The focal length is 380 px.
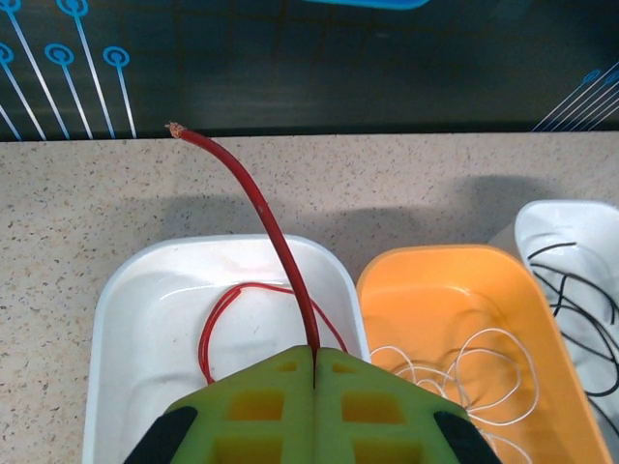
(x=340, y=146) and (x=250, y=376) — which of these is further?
(x=340, y=146)

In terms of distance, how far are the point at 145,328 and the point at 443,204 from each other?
0.312m

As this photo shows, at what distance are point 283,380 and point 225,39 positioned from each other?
0.927ft

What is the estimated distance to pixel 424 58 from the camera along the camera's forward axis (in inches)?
13.81

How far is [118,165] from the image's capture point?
0.332 meters

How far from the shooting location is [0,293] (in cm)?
26.7

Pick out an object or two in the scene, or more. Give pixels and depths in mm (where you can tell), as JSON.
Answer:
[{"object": "orange tray", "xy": [426, 280], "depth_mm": 338}, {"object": "red cable", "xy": [266, 208]}]

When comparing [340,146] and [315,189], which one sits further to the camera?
[340,146]

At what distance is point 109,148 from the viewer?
337 mm

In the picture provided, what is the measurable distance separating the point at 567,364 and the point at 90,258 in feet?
1.217

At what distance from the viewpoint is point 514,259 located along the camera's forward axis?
30.6 cm

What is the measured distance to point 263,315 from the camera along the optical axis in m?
0.301

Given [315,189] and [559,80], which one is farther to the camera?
[559,80]

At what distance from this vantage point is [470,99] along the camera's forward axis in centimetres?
42.2

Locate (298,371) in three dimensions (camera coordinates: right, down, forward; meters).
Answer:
(-0.002, 0.029, 0.077)

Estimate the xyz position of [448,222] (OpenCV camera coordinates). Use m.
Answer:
(0.146, -0.009, 0.396)

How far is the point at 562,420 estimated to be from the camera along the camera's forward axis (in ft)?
0.914

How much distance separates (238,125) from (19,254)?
213 millimetres
